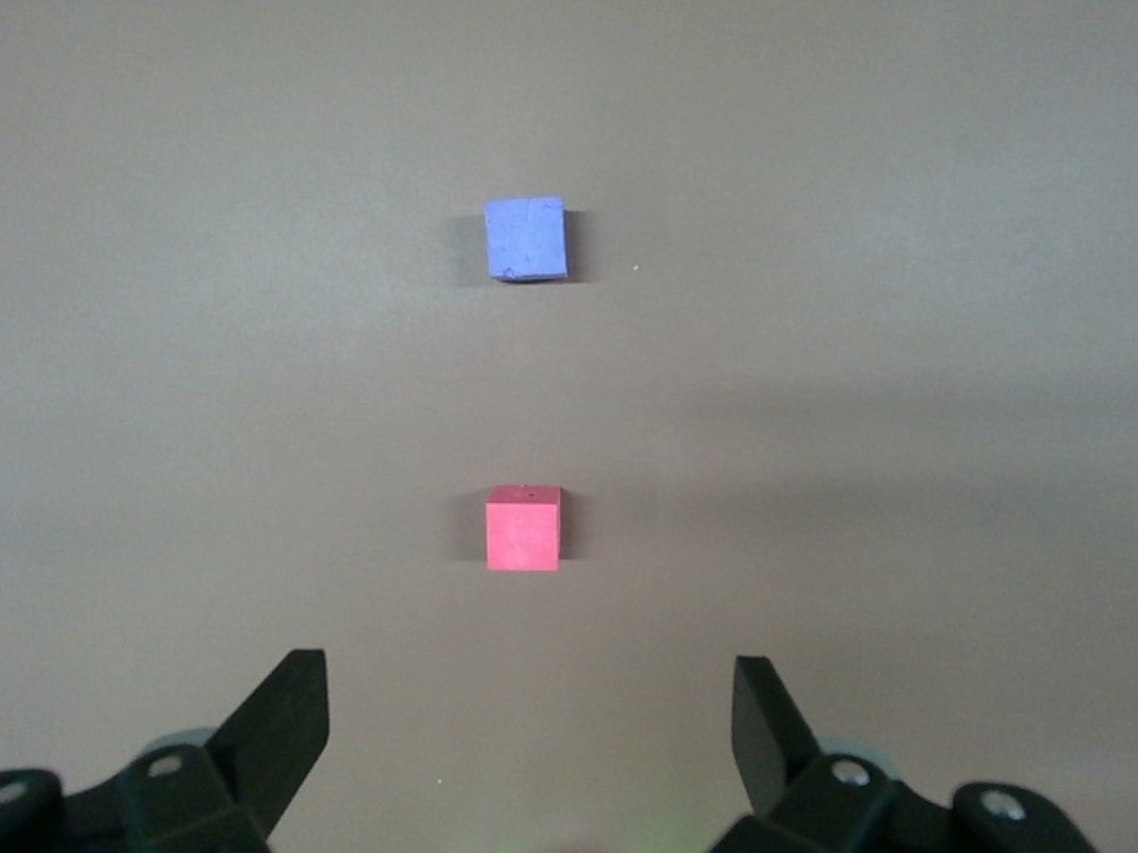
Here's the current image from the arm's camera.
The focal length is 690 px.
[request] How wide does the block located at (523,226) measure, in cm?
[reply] Looks like 6.0 cm.
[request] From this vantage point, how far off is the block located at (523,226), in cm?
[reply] About 53.9 cm.
